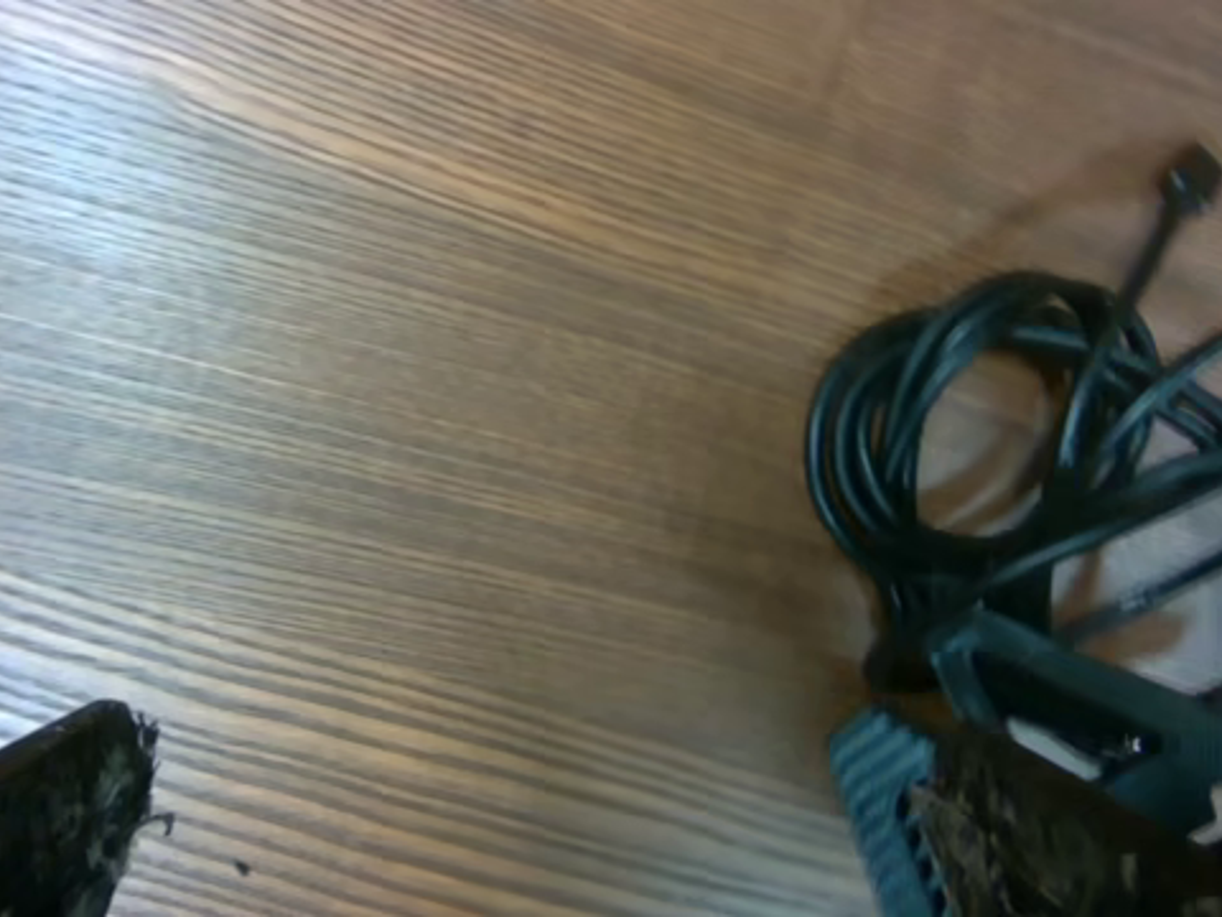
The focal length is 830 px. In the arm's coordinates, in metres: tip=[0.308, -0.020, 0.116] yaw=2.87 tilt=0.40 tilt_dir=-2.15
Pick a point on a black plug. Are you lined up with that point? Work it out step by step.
Black plug: at (1192, 179)
Going straight down, the gripper lands at: (482, 548)
Error right in the picture ~ 0.207 m
Error up in the picture ~ 0.107 m
Picture right, in the arm's axes = (cos(yaw), sin(yaw)) = (cos(2.87), sin(2.87)) = (-0.963, 0.268)
Picture up, in the arm's axes = (-sin(yaw), cos(yaw)) = (-0.268, -0.963)
Move = error right * picture right + error up * picture up = 0.207 * (-0.963, 0.268) + 0.107 * (-0.268, -0.963) = (-0.228, -0.048) m
Target = tip + move = (0.308, -0.020) + (-0.228, -0.048) = (0.080, -0.068) m
Distance to move = sqrt((-0.228)**2 + (-0.048)**2) = 0.233 m
Lined up (within 0.02 m)? 0.233 >= 0.02, so no
